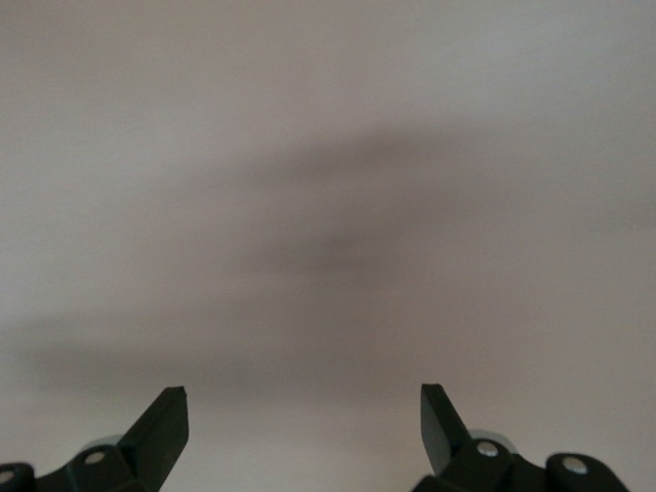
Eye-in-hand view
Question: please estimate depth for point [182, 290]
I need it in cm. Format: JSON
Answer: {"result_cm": 46.1}

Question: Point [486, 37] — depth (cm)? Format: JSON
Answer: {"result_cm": 29.1}

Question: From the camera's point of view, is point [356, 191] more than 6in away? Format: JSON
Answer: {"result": true}

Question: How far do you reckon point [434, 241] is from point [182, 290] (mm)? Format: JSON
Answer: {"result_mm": 290}

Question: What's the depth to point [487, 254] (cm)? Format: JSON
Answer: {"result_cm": 34.8}

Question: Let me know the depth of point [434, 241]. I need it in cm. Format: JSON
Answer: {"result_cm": 35.7}

